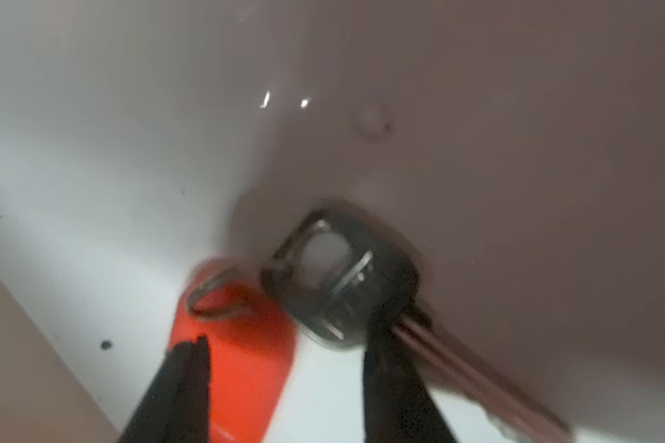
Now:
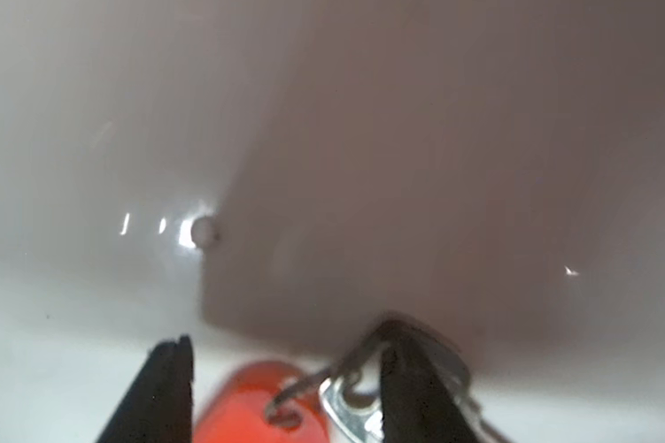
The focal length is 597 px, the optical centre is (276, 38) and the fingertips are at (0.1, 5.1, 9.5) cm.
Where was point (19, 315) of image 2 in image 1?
[147, 185]
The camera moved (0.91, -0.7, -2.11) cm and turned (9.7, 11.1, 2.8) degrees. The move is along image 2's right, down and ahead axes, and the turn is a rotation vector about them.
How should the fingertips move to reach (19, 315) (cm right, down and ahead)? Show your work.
Match in image 1: (147, 185)
Lens distortion: small
With the camera's turn undone = (147, 185) rotated by (-9.7, -11.1, -2.8) degrees = (17, 322)
Parallax in y = 322 - 315 = 7 px, too small to triangulate
Depth ≈ 11.3 cm
Right of the camera ≈ -4.9 cm
Down from the camera ≈ 4.9 cm
From the fingertips = (right, down, depth) - fingertips = (-4.9, 4.9, 11.3) - (0.1, 5.1, 9.5) = (-5.0, -0.2, 1.8) cm
If I closed now, would that point be between the fingertips? no
